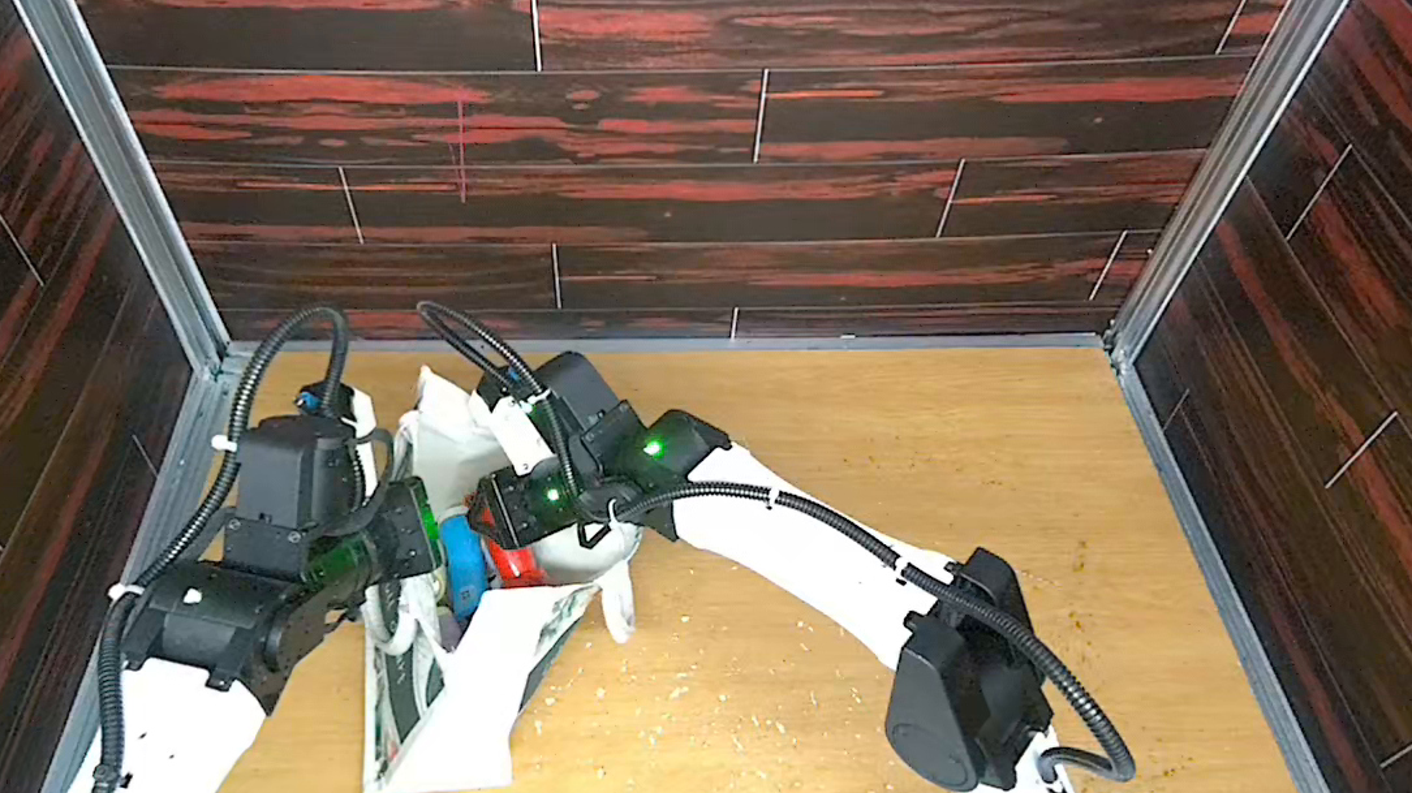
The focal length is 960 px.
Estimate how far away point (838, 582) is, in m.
0.57
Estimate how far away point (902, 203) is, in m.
1.07
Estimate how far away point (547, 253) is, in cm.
112.8
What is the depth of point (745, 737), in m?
0.90
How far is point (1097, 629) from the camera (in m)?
0.97
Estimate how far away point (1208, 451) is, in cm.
108.9
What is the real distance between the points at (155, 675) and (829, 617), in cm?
38.1
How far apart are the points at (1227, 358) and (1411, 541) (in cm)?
29.6
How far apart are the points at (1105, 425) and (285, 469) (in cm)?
99.3
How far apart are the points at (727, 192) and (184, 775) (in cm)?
79.6
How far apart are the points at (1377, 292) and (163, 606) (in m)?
0.98
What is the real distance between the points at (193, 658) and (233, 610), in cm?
3.0
